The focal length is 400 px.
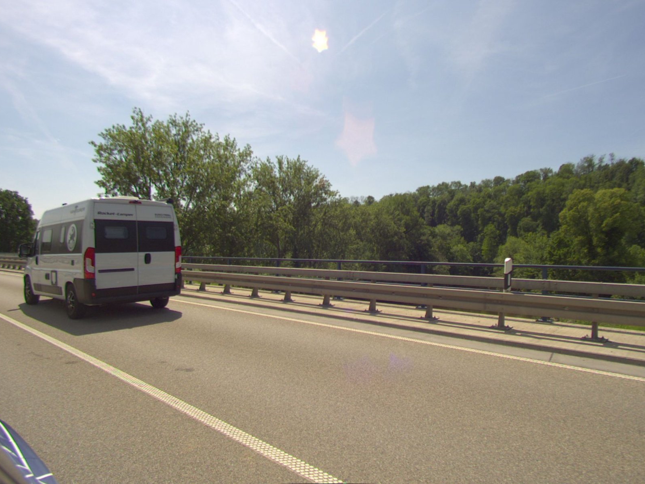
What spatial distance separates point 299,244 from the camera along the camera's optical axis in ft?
224

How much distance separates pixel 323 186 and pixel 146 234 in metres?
65.7

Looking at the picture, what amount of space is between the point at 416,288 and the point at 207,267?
4198 millimetres

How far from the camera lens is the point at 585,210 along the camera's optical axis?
77621mm

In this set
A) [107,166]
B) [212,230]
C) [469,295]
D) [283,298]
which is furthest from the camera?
[107,166]

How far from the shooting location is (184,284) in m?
7.90

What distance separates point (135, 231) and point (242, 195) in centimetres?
4021

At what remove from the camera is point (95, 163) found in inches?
1484

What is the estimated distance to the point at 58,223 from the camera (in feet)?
30.0

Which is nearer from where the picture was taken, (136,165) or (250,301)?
(250,301)

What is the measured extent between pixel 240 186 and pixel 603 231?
71.5 metres

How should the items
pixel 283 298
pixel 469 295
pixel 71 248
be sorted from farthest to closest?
1. pixel 283 298
2. pixel 71 248
3. pixel 469 295

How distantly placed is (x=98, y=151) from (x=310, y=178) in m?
40.7

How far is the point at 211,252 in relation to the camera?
8422 millimetres

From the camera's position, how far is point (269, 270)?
34.8 feet

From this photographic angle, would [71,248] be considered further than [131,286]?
Yes

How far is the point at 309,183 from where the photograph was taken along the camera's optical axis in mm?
69592

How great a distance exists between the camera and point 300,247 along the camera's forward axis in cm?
7101

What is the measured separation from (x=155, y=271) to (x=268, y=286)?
329 centimetres

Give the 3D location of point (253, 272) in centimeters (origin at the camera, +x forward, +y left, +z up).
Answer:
(1104, 188, -81)

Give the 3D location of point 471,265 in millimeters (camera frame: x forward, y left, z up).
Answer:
(8043, -3001, -454)

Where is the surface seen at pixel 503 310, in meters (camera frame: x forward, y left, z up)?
(6.31, -2.86, -1.05)
